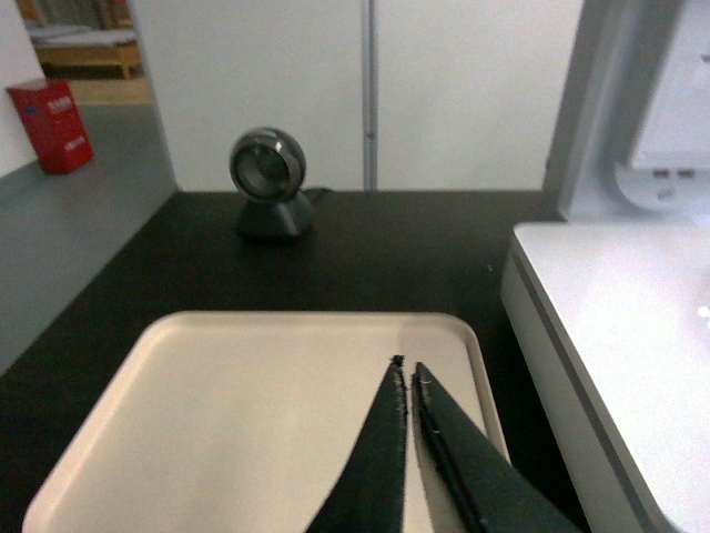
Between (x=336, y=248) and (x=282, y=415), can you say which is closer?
(x=282, y=415)

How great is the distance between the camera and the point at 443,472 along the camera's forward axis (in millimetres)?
82

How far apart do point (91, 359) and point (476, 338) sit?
34.2cm

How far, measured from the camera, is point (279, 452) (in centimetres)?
31.4

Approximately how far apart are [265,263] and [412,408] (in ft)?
1.490

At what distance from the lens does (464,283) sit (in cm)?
48.3

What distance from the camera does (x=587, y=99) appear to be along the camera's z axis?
17.02 inches

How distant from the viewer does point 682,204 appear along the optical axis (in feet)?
1.517

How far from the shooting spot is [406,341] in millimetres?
406

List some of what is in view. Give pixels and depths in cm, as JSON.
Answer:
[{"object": "beige tray", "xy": [223, 422], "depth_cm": 33.6}]

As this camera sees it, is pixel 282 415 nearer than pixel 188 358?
Yes

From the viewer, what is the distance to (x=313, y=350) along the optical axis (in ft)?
1.310

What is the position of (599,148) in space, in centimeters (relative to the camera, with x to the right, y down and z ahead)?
(23.4, -13.0, 44.0)

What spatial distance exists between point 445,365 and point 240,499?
0.188 meters

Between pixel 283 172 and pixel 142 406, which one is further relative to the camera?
pixel 283 172

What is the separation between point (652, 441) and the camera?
0.715ft

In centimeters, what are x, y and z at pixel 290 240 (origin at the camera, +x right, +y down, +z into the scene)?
(-9.3, -4.8, 56.2)

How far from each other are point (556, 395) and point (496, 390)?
6.9cm
